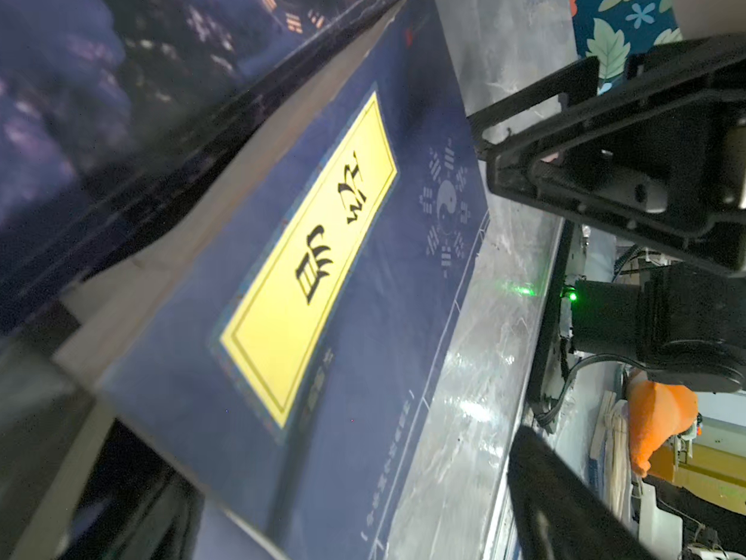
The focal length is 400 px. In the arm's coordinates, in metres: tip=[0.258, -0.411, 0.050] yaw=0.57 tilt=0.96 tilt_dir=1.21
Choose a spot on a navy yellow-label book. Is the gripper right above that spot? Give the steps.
Navy yellow-label book: at (274, 379)
Where the gripper would land: (319, 436)
Offset right in the picture ≈ -0.016 m
Offset up in the picture ≈ 0.017 m
Picture right, in the arm's axes = (cos(yaw), sin(yaw)) = (cos(0.57), sin(0.57)) = (0.842, 0.540)
Picture up, in the arm's axes = (-sin(yaw), cos(yaw)) = (-0.540, 0.842)
Move = offset right · picture right + offset up · picture up = -0.016 · (0.842, 0.540) + 0.017 · (-0.540, 0.842) = (-0.023, 0.006) m
New position = tip + move = (0.258, -0.411) + (-0.023, 0.006) = (0.235, -0.405) m
Distance to move = √((-0.023)² + 0.006²) = 0.024 m
Lined up (within 0.02 m)? 0.024 ≥ 0.02, so no
